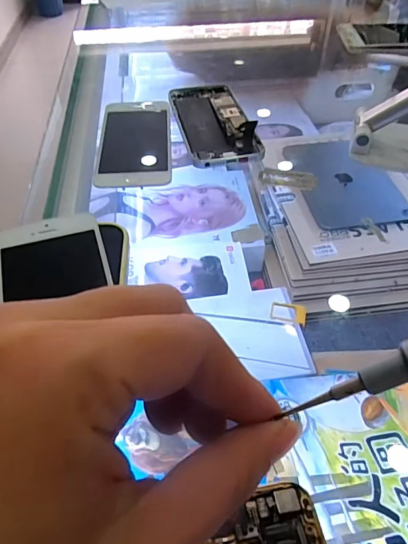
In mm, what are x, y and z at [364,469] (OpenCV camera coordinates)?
(112, 138, 293)

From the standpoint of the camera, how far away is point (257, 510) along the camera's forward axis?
0.531 feet

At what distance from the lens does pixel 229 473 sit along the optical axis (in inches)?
4.05

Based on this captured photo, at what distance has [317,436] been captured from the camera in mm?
304

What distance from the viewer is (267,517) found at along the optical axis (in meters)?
0.16

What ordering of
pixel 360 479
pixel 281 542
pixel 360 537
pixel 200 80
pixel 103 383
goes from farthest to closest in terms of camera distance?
1. pixel 200 80
2. pixel 360 479
3. pixel 360 537
4. pixel 281 542
5. pixel 103 383

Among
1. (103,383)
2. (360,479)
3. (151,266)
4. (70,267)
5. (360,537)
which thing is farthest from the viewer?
(151,266)

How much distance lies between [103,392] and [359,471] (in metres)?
0.27

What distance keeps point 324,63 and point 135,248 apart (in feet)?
1.76

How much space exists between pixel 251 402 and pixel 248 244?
0.47 metres

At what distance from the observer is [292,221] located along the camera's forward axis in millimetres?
564

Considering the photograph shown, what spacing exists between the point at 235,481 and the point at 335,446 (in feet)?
0.76

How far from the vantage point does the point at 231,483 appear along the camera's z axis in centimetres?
10.2

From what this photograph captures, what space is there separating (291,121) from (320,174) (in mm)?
225

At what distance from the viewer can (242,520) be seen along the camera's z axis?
160 millimetres

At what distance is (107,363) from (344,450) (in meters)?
0.27

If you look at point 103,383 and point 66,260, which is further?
point 66,260

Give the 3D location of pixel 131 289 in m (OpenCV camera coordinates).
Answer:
(-0.020, 0.005, 0.112)

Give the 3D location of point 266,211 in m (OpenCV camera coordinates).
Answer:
(0.093, -0.091, 0.629)

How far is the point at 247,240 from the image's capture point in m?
0.58

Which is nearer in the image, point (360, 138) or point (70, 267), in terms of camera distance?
point (70, 267)

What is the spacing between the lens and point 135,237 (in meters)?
0.58

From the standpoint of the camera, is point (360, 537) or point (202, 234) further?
point (202, 234)
